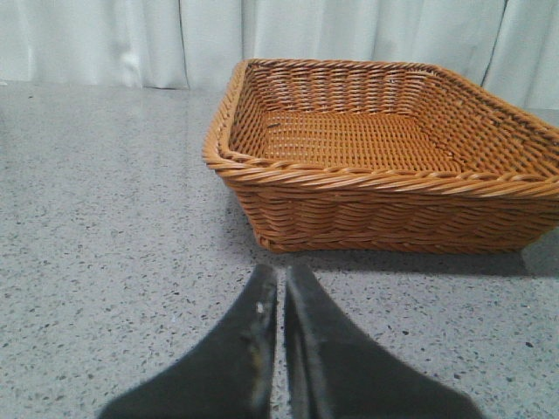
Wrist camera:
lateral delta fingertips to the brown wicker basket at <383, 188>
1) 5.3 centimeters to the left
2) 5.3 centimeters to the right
2
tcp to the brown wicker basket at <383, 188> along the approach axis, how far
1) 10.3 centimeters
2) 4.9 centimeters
1
